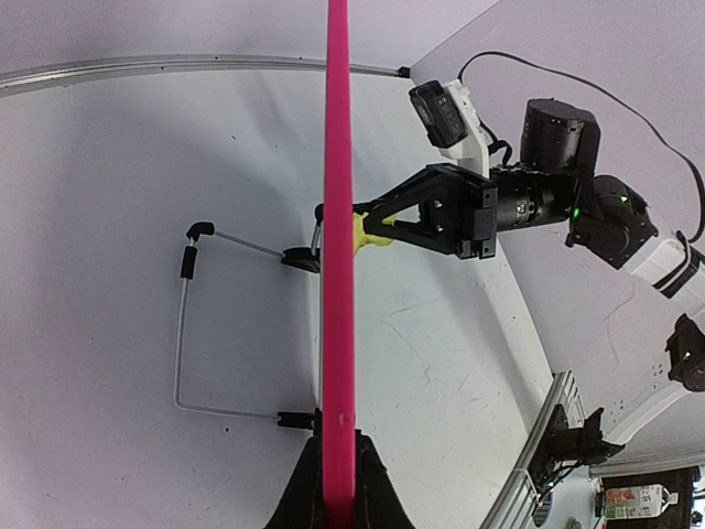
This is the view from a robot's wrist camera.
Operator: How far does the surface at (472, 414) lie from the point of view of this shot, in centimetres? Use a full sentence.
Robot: The surface at (472, 414) appears at a camera distance of 48.0 centimetres.
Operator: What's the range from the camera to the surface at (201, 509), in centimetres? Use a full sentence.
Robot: The camera sees the surface at (201, 509) at a depth of 23.7 centimetres.
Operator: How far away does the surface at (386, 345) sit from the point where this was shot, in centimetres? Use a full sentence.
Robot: Looking through the camera, the surface at (386, 345) is about 41.9 centimetres away.
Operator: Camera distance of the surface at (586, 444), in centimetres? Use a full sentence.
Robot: From where the picture was taken, the surface at (586, 444) is about 49.4 centimetres away.
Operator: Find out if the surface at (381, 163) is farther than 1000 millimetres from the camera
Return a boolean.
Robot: false
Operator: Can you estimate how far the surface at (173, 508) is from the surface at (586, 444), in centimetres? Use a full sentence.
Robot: The distance of the surface at (586, 444) from the surface at (173, 508) is about 62.4 centimetres.
